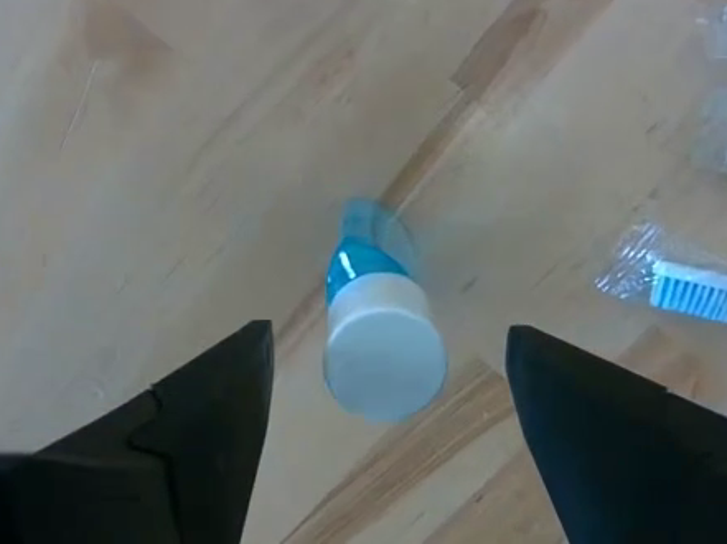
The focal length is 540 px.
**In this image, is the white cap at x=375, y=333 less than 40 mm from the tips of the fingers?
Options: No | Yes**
Yes

